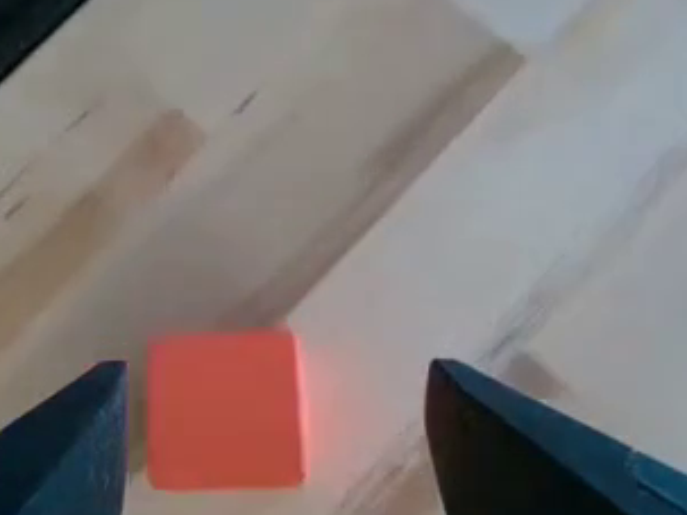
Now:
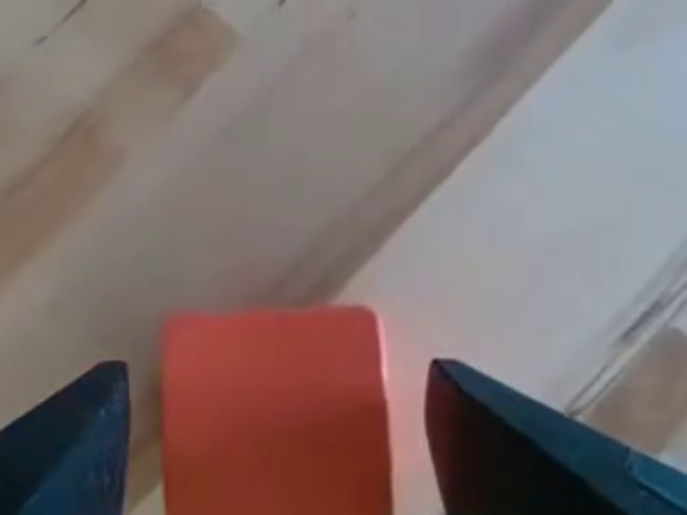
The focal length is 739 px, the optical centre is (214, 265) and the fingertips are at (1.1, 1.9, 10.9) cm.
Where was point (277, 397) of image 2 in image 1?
[231, 390]
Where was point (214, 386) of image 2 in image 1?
[186, 387]
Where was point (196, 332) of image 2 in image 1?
[174, 350]
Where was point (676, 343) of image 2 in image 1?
[527, 362]
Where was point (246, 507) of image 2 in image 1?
[208, 467]
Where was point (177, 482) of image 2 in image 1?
[158, 452]
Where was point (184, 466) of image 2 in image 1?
[163, 441]
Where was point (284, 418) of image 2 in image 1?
[235, 405]
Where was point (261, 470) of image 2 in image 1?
[219, 442]
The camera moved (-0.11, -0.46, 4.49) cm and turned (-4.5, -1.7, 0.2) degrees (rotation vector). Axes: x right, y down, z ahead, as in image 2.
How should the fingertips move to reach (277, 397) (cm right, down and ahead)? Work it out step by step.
Match in image 1: (231, 390)
Lens distortion: small
Without the rotation = (231, 390) rotated by (4.5, 1.7, -0.2) degrees = (253, 331)
Parallax in y = 331 - 397 = -66 px
Pixels from centre = 331 - 265 = 66 px
Depth = (focal length × move down - pixels from centre × move ahead) / parallax = (739 × (-0.46) - 66 × 4.49) / (-66) = (-339.94 - 296.34) / (-66) = -636.28 / (-66) = 9.6 cm
Right of the camera = (x - centre x) × depth / focal length = (277 - 214) × 9.6 / 739 = 0.8 cm
Down from the camera = (y - centre y) × depth / focal length = (397 - 265) × 9.6 / 739 = 1.7 cm
From the fingertips = (right, down, depth) - fingertips = (0.8, 1.7, 9.6) - (1.1, 1.9, 10.9) = (-0.3, -0.2, -1.3) cm
Between the fingers? yes
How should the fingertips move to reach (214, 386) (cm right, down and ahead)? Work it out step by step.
Match in image 1: (186, 387)
Lens distortion: small
Without the rotation = (186, 387) rotated by (4.5, 1.7, -0.2) degrees = (208, 328)
Parallax in y = 328 - 386 = -58 px
Pixels from centre = 328 - 265 = 63 px
Depth = (focal length × move down - pixels from centre × move ahead) / parallax = (739 × (-0.46) - 63 × 4.49) / (-58) = (-339.94 - 282.87) / (-58) = -622.81 / (-58) = 10.7 cm
Right of the camera = (x - centre x) × depth / focal length = (214 - 214) × 10.7 / 739 = 0.0 cm
Down from the camera = (y - centre y) × depth / focal length = (386 - 265) × 10.7 / 739 = 1.8 cm
From the fingertips = (right, down, depth) - fingertips = (0.0, 1.8, 10.7) - (1.1, 1.9, 10.9) = (-1.1, -0.1, -0.2) cm
Between the fingers? yes
